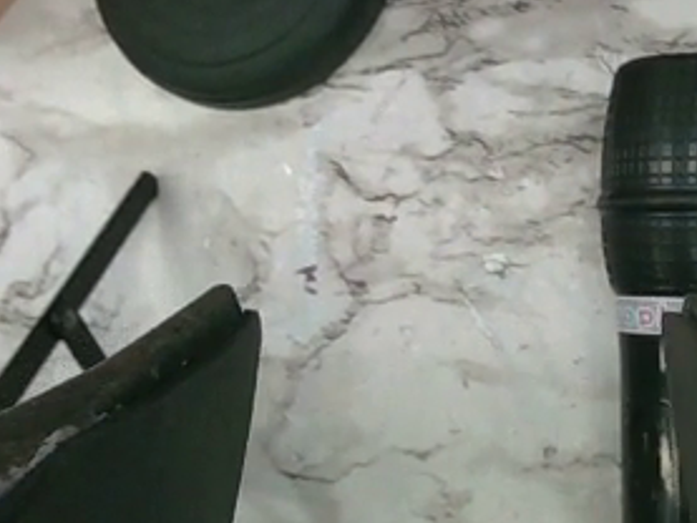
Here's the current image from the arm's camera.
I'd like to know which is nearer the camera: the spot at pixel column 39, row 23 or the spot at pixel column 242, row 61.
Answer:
the spot at pixel column 242, row 61
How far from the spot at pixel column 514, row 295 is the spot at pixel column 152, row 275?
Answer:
12.6 cm
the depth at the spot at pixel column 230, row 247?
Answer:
33.2 cm
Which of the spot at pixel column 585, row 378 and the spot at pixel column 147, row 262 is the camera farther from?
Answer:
the spot at pixel column 147, row 262
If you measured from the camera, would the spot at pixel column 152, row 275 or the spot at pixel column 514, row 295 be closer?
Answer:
the spot at pixel column 514, row 295
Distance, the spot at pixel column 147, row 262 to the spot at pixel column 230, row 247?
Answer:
3.2 cm
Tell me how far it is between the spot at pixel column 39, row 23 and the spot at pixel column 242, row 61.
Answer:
9.7 cm
